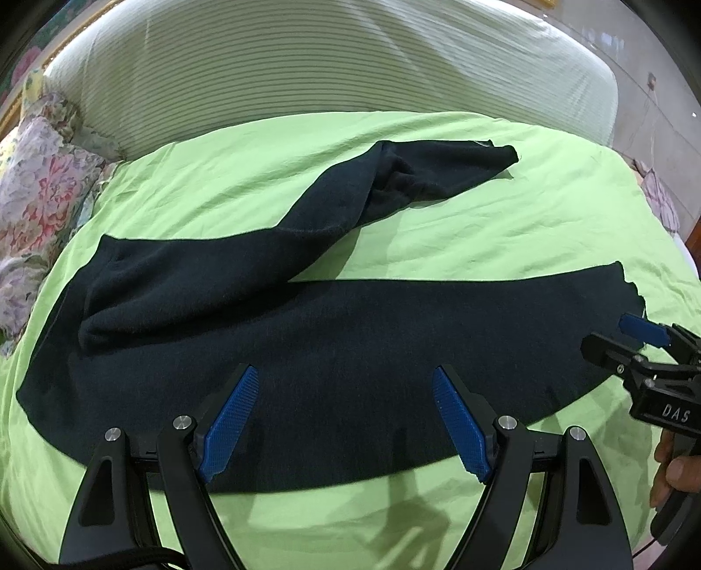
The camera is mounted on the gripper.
**The green bed sheet at (482, 219) nearer to the lens than the striped pale headboard at (351, 66)?**
Yes

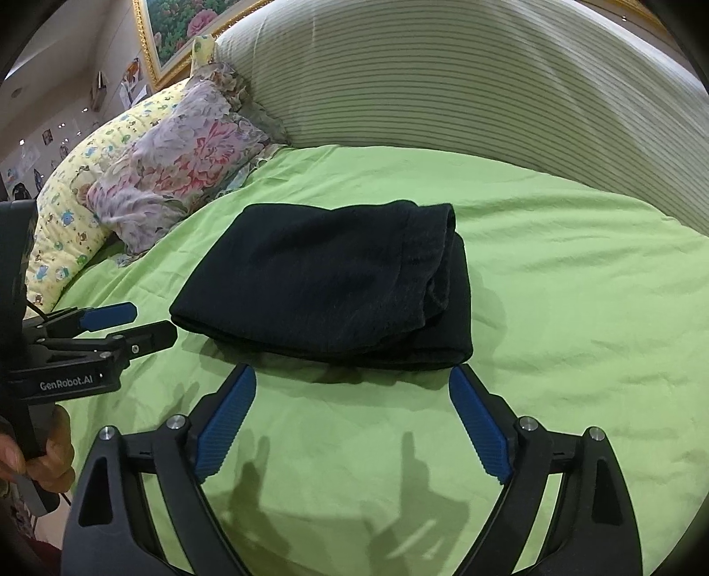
**The surface at (488, 380) nearer to the lens than the surface at (184, 157)?**
Yes

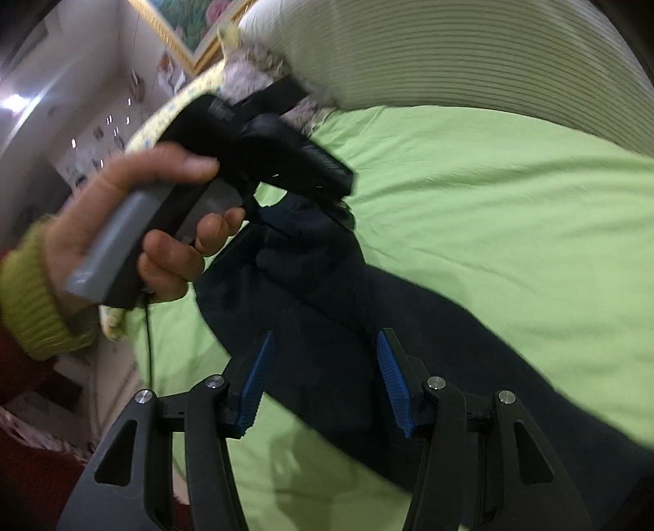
**The surface at (433, 357) nearer to the lens than the surface at (333, 330)?**
Yes

